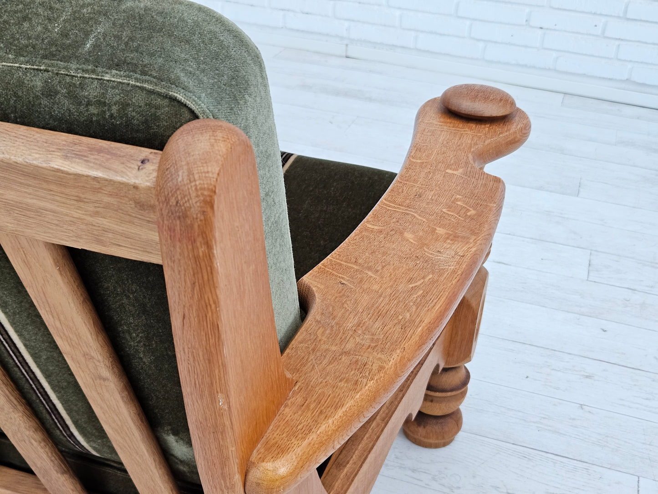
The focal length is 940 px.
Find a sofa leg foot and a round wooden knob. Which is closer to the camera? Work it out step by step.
Sofa leg foot: at (439, 409), depth ≈ 135.3 cm
Round wooden knob: at (478, 101), depth ≈ 113.9 cm
Comparison: 113.9 < 135.3
Closer to the camera: round wooden knob
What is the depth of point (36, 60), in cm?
72.0
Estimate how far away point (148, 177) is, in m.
0.688
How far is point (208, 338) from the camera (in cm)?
71.9
